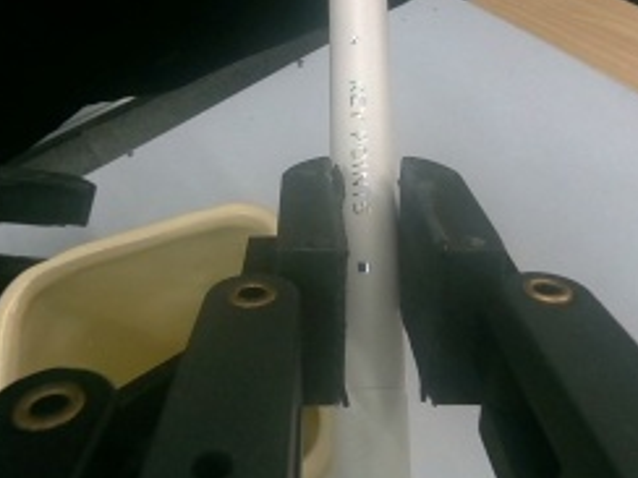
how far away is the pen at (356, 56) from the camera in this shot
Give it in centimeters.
11.0 centimeters
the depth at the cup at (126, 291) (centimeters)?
17.4 centimeters
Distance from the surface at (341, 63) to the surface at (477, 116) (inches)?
9.1 inches
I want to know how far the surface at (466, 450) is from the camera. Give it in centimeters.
22.1 centimeters
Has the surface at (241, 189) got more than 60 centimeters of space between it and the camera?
No
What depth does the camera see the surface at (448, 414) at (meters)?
0.229 meters
